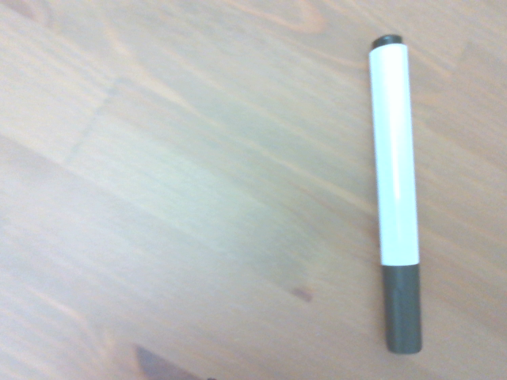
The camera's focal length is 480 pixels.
<question>How wide do my fingers need to spread to hold the marker seen at (390, 53)? (in inches)</question>
<answer>0.6 inches.</answer>
<question>How far does the camera sit from the marker seen at (390, 53)?
[A] 7.9 inches [B] 11.7 inches [C] 17.6 inches [D] 26.3 inches</question>
<answer>A</answer>
<question>How long is the marker seen at (390, 53), measured along its longest visible side?
[A] 2.6 inches [B] 5.1 inches</question>
<answer>B</answer>
